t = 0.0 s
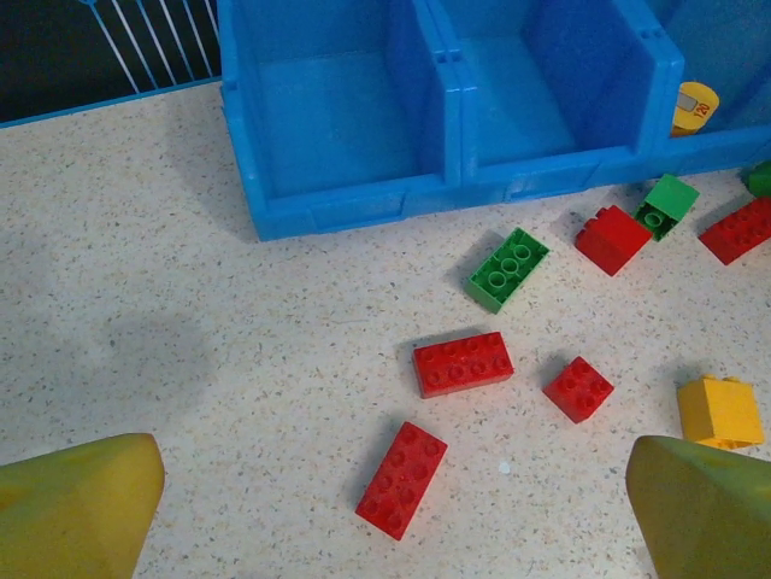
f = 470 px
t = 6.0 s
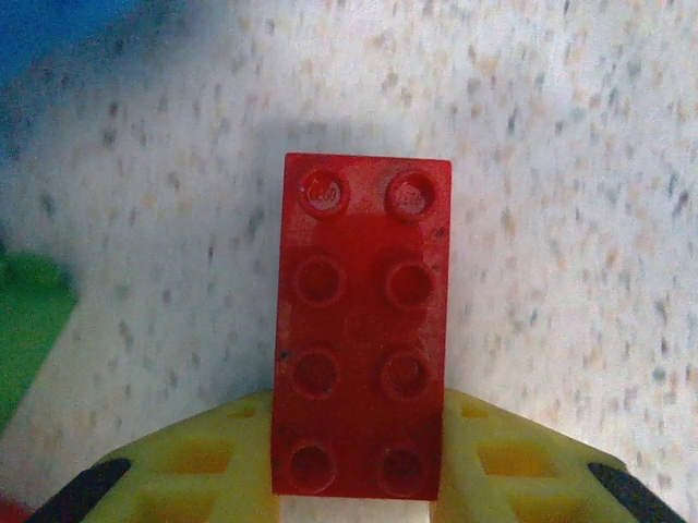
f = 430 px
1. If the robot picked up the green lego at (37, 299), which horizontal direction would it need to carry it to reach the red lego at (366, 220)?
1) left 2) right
2
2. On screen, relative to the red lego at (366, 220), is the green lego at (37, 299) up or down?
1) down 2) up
1
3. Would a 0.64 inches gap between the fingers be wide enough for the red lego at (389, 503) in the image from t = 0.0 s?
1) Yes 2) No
2
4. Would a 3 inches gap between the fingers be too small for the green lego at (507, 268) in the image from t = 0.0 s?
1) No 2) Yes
1
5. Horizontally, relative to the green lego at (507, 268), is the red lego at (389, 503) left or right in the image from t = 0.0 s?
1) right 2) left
2
